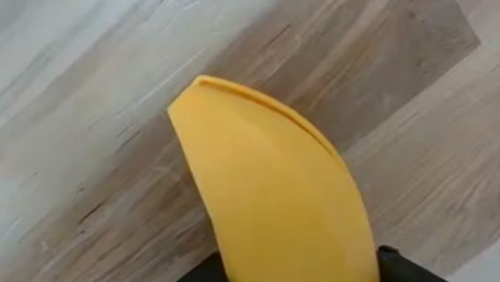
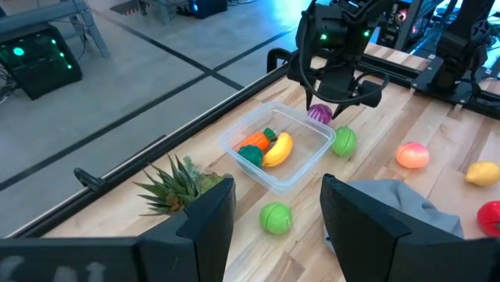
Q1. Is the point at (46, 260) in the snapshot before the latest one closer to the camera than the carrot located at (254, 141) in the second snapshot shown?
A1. Yes

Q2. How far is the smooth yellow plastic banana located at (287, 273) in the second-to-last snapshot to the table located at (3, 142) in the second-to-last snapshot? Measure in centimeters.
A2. 7

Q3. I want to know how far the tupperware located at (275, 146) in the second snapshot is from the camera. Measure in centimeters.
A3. 50

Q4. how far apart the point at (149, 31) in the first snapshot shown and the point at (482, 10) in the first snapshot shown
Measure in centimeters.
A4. 7

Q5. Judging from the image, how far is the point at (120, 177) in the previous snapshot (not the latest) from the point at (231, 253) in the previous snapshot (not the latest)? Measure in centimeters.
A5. 4

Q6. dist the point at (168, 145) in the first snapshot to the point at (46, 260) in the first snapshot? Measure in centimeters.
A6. 4

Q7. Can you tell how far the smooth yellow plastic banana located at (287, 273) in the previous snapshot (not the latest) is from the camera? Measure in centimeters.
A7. 8

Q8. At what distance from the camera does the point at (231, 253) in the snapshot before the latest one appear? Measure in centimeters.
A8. 8

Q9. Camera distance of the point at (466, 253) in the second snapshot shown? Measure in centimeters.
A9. 4

